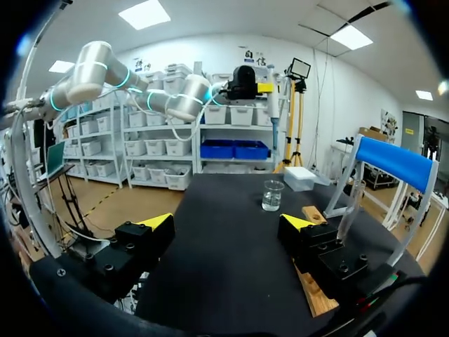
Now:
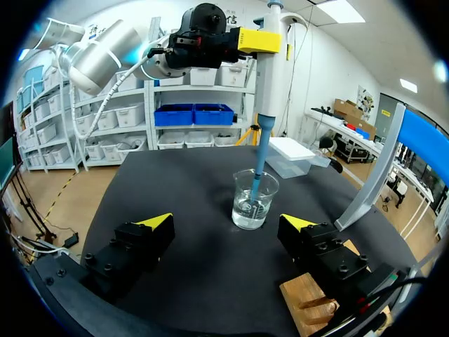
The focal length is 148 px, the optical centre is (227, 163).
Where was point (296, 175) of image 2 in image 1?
[303, 190]
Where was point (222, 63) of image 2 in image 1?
[257, 105]
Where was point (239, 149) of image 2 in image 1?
[266, 176]
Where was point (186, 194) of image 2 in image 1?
[237, 196]
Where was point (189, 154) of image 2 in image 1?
[237, 177]
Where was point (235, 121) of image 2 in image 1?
[269, 156]
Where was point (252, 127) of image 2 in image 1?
[283, 161]
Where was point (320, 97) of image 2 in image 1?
[346, 128]
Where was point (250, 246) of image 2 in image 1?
[270, 217]
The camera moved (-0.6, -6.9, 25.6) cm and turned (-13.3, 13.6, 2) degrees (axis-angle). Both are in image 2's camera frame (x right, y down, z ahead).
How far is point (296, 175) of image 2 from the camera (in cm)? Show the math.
Same point in image 1: (303, 190)
Lens distortion: too large to triangulate
Estimated depth ~ 37.5 cm
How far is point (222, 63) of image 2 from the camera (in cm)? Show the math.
Same point in image 1: (257, 105)
Lens distortion: too large to triangulate
Estimated depth ~ 123.8 cm
